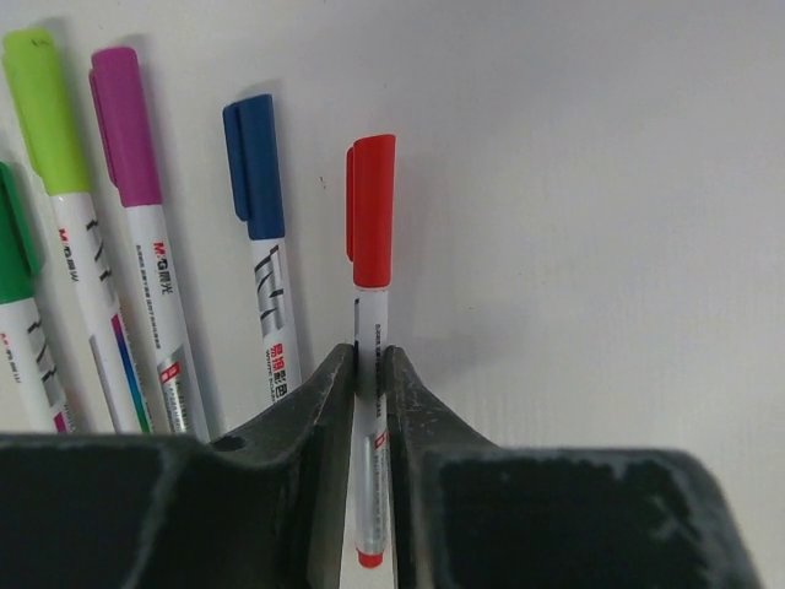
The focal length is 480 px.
How far do the fingertips need to slide left or right to match up with the lime-capped pen near (44, 111)?
left 3.7 inches

sideways offset the blue-capped pen near (255, 166) vs gripper
left 1.6 inches

How long is a straight line from the fingertips to the purple-capped pen near (124, 129)?
approximately 4.0 inches

How far would the fingers have to move in a straight line to touch the red-capped pen near (371, 209)?
approximately 2.0 inches

How far does the hand need to go straight ahead to be even with the lime-capped pen near (44, 111)?
approximately 1.5 inches

